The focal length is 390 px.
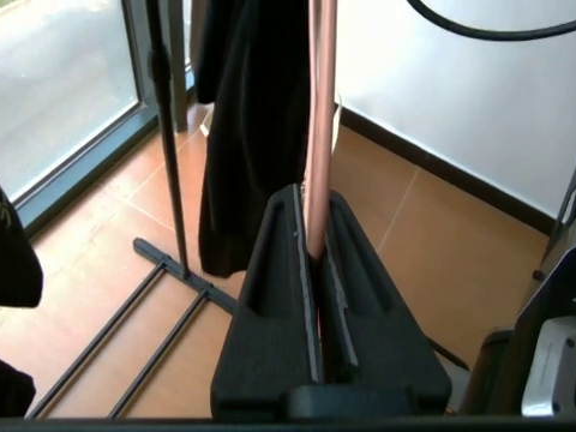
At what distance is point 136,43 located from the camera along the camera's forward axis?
1290 millimetres

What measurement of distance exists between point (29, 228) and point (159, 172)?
0.44 metres

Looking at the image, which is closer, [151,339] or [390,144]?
[151,339]

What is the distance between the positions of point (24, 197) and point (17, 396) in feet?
3.15

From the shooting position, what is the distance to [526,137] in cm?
127.1

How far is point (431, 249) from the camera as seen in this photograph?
1389mm

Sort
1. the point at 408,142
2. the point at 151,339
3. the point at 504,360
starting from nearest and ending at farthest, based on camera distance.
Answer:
the point at 504,360, the point at 151,339, the point at 408,142

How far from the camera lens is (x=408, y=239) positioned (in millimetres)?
1394

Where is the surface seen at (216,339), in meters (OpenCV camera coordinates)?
(-0.204, 0.351, 1.107)

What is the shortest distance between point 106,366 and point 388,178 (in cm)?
114.9

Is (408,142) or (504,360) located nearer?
(504,360)

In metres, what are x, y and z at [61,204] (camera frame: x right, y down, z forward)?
(-0.734, -0.037, 1.238)

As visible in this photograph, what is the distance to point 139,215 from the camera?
4.166 feet

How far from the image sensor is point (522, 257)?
143.2 cm

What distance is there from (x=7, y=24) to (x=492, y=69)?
4.324 feet

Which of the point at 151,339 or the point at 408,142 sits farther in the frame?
the point at 408,142

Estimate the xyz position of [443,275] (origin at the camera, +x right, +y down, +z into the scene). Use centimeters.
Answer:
(53.0, 20.2, 134.2)

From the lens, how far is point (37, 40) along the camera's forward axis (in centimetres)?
101.5

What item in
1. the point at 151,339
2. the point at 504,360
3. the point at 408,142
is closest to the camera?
the point at 504,360

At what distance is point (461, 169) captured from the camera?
1.48 metres

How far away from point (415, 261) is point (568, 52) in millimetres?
731

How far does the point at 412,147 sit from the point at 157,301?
107.8cm

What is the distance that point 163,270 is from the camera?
3.877 feet
